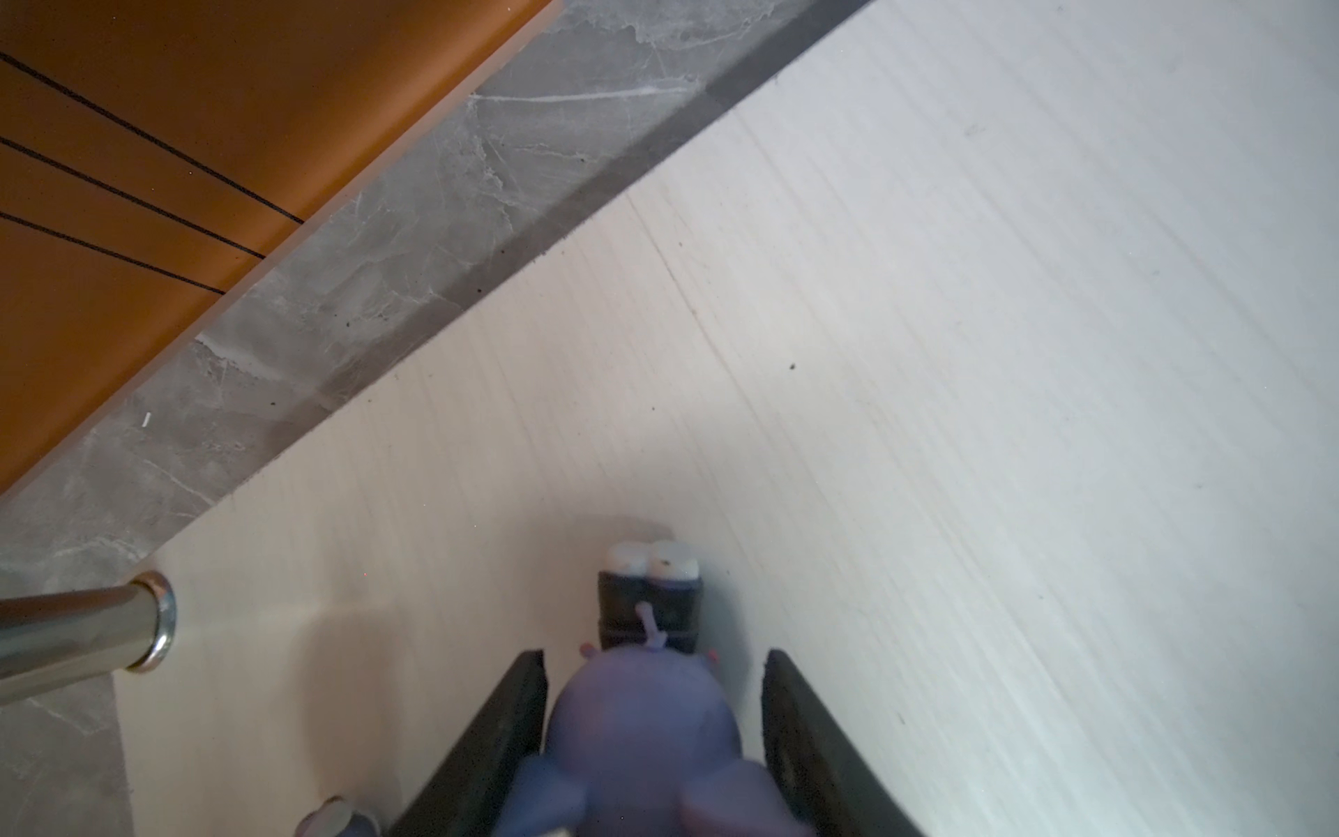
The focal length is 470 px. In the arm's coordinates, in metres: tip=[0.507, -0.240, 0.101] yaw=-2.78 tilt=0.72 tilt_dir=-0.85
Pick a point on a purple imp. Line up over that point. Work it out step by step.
Purple imp: at (642, 731)
Where the gripper would land: (648, 681)
Gap right in the image ~ 0.005 m
Gap up in the image ~ -0.001 m
Image right, in the arm's axes = (cos(yaw), sin(yaw)) = (cos(-2.78), sin(-2.78)) = (-0.935, -0.354)
Image up, in the arm's axes = (-sin(yaw), cos(yaw)) = (0.354, -0.935)
Move = gap right * image right + gap up * image up = 0.005 * (-0.935, -0.354) + (-0.001) * (0.354, -0.935) = (-0.005, -0.001) m
Target = tip + move = (0.507, -0.240) + (-0.005, -0.001) = (0.502, -0.241) m
Distance to move = sqrt((-0.005)**2 + (-0.001)**2) = 0.005 m
Already lined up (within 0.02 m)? 0.005 < 0.02, so yes
